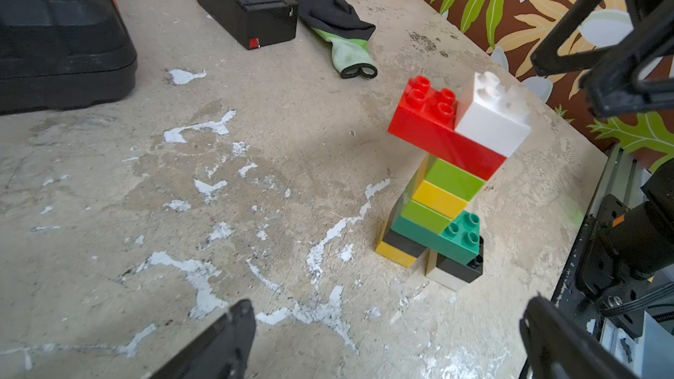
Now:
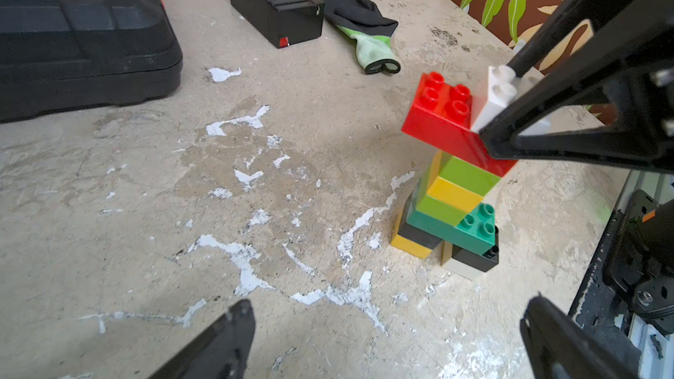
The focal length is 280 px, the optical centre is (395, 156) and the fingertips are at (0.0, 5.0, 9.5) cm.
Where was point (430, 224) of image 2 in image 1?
[415, 232]
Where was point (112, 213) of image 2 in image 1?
[47, 230]
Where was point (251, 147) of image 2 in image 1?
[214, 155]
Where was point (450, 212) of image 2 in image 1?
[435, 219]
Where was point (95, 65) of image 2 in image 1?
[30, 65]
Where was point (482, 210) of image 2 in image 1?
[467, 219]
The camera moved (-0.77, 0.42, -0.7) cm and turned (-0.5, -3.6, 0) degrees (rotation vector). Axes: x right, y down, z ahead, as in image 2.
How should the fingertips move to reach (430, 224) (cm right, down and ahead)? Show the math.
Match in image 1: (415, 232)
Lens distortion: small, but non-square pixels can throw off triangulation
Depth by eye ≈ 20.6 cm
Right of the camera ≈ 2.6 cm
Down from the camera ≈ 4.7 cm
From the fingertips = (right, down, depth) - fingertips = (2.6, 4.7, 20.6) - (0.0, 5.0, 9.5) = (2.6, -0.3, 11.1) cm
Between the fingers? no
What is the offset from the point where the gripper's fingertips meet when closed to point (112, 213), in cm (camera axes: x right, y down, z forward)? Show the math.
Match in image 1: (47, 230)
Lens distortion: small
Corrected for the turn = (47, 230) rotated by (0.5, 3.6, 0) degrees = (89, 222)
Parallax in x = 89 - 112 = -23 px
Pixels from centre = 89 - 395 = -306 px
Depth = (focal length · move right - pixels from centre · move ahead) / parallax = (280 · (-0.77) - (-306) · (-0.7)) / (-23) = (-215.6 - 214.2) / (-23) = -429.8 / (-23) = 18.7 cm
Right of the camera ≈ -19.0 cm
Down from the camera ≈ 3.6 cm
From the fingertips = (right, down, depth) - fingertips = (-19.0, 3.6, 18.7) - (0.0, 5.0, 9.5) = (-19.0, -1.4, 9.2) cm
Between the fingers? no
